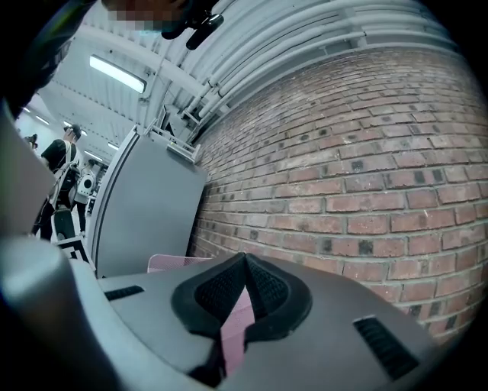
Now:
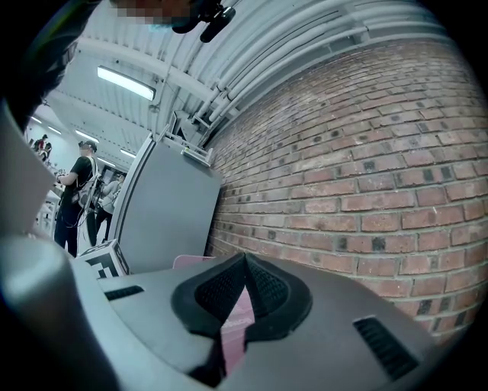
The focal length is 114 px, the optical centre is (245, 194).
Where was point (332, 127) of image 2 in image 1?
[320, 125]
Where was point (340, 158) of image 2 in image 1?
[327, 157]
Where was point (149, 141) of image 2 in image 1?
[132, 134]
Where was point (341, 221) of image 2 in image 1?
[326, 222]
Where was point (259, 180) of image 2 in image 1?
[244, 178]
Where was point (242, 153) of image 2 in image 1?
[229, 150]
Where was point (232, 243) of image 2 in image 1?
[215, 242]
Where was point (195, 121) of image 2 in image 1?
[184, 117]
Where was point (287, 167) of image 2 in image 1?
[273, 165]
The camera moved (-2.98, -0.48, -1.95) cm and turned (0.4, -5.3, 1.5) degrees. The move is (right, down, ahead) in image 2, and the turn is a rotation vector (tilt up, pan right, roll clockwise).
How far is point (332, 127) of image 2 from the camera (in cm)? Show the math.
Match in image 1: (320, 125)
Lens distortion: too large to triangulate
Depth ≈ 38.3 cm
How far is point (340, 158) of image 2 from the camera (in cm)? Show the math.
Match in image 1: (327, 157)
Lens distortion: too large to triangulate
Depth ≈ 33.4 cm
